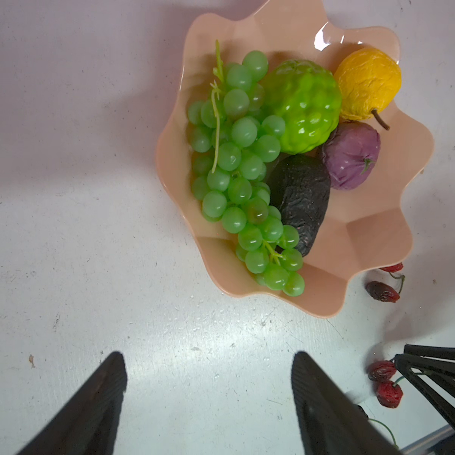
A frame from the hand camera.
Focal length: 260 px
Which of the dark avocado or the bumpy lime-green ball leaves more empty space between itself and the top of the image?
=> the dark avocado
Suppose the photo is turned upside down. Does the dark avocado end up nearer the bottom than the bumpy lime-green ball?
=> no
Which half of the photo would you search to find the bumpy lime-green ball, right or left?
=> right
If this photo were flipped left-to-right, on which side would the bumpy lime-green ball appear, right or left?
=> left
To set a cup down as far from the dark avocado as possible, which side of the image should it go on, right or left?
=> left
